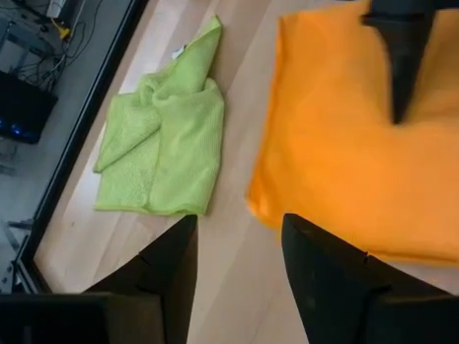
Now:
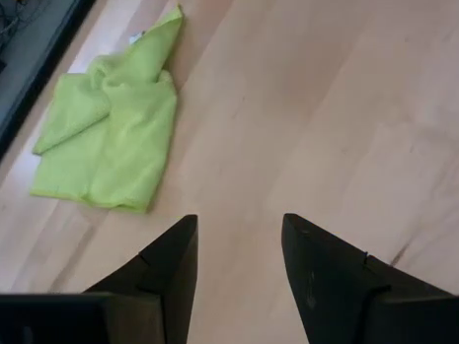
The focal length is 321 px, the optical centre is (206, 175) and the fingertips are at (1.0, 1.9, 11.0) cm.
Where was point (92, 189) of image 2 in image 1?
[151, 199]
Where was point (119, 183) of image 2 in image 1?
[176, 191]
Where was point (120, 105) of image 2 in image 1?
[170, 117]
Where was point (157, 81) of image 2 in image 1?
[203, 89]
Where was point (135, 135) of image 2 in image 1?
[187, 143]
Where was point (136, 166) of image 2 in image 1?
[191, 172]
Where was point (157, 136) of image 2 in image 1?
[208, 141]
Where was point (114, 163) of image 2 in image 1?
[170, 172]
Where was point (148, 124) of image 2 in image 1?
[199, 131]
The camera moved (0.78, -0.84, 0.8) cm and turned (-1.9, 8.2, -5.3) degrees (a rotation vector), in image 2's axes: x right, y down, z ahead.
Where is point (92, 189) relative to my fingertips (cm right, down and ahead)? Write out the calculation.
Same point in image 1: (151, 199)
Lens distortion: small
With the camera's turn undone = (151, 199) rotated by (1.9, -8.2, 5.3) degrees = (101, 181)
Shift in x = 101 - 92 = 9 px, too small to triangulate
Estimated depth ≈ 34.2 cm
Right of the camera = (x - centre x) · depth / focal length = (92 - 206) · 34.2 / 321 = -12.1 cm
Down from the camera = (y - centre y) · depth / focal length = (189 - 175) · 34.2 / 321 = 1.5 cm
From the fingertips = (right, down, depth) - fingertips = (-12.1, 1.5, 34.2) - (1.0, 1.9, 11.0) = (-13.1, -0.4, 23.2) cm
Between the fingers? no
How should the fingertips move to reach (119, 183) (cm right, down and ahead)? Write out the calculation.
Same point in image 1: (176, 191)
Lens distortion: small
With the camera's turn undone = (176, 191) rotated by (1.9, -8.2, 5.3) degrees = (128, 176)
Shift in x = 128 - 119 = 9 px, too small to triangulate
Estimated depth ≈ 32.3 cm
Right of the camera = (x - centre x) · depth / focal length = (119 - 206) · 32.3 / 321 = -8.8 cm
Down from the camera = (y - centre y) · depth / focal length = (183 - 175) · 32.3 / 321 = 0.8 cm
From the fingertips = (right, down, depth) - fingertips = (-8.8, 0.8, 32.3) - (1.0, 1.9, 11.0) = (-9.8, -1.1, 21.3) cm
Between the fingers? no
